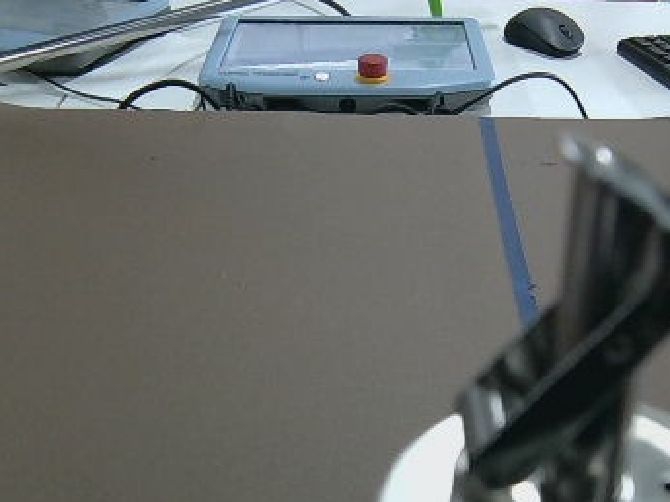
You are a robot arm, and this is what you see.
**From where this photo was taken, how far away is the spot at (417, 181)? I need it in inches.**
21.8 in

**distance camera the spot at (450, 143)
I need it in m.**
0.605 m

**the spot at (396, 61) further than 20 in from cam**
yes

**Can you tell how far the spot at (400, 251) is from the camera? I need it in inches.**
19.0 in

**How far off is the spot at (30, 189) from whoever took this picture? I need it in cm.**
54.7 cm

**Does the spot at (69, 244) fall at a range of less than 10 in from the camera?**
no

